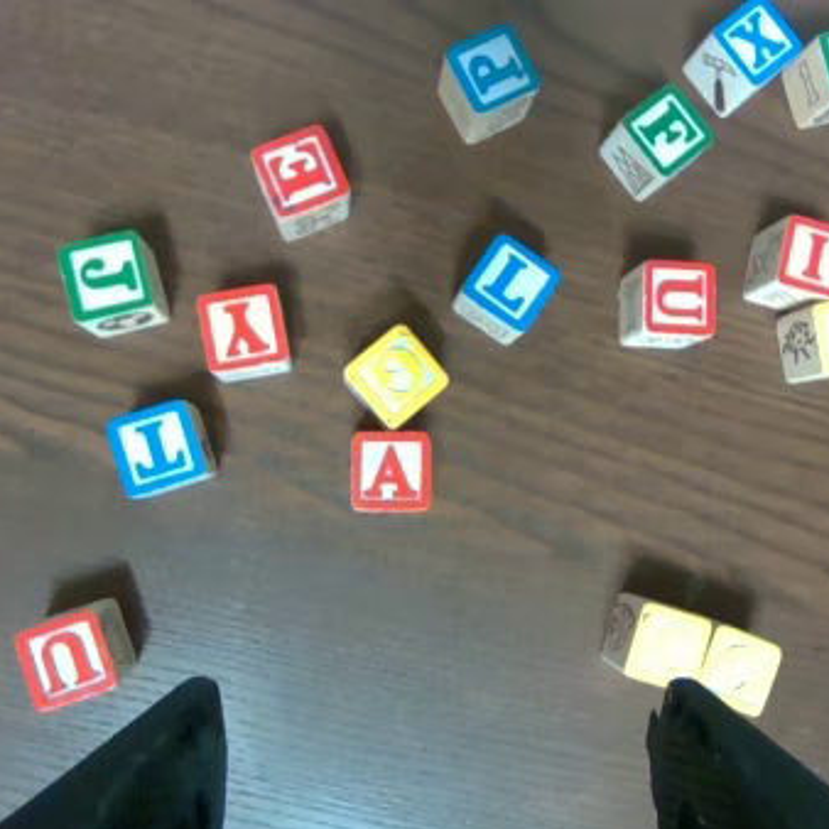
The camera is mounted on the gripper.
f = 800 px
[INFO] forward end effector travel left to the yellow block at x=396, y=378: 8.5 inches
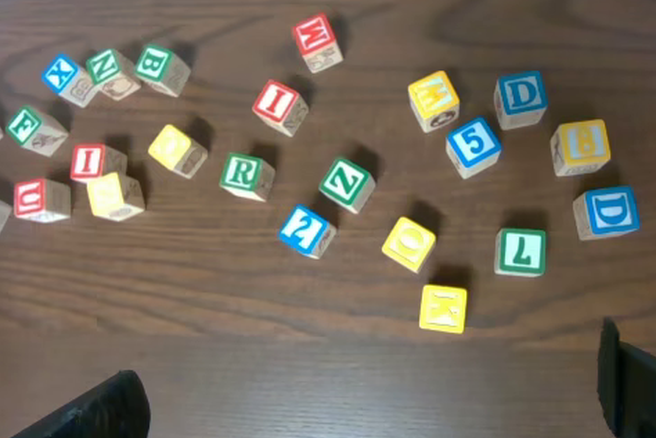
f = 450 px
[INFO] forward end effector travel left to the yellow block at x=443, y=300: 7.6 inches
